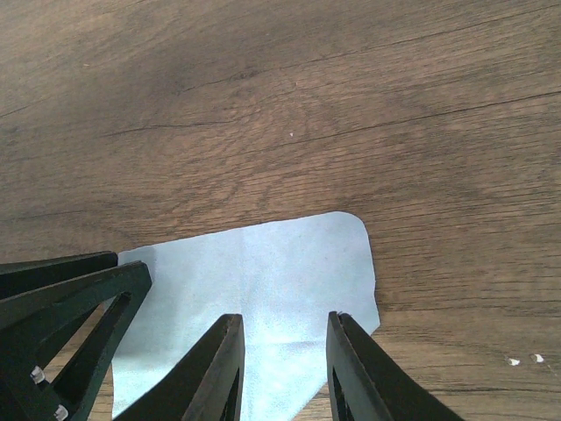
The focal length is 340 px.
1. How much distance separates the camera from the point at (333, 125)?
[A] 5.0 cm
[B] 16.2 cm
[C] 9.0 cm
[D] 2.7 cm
B
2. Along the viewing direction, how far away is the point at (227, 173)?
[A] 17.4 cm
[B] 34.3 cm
A
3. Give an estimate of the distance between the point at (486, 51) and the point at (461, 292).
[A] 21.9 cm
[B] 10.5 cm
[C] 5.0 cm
B
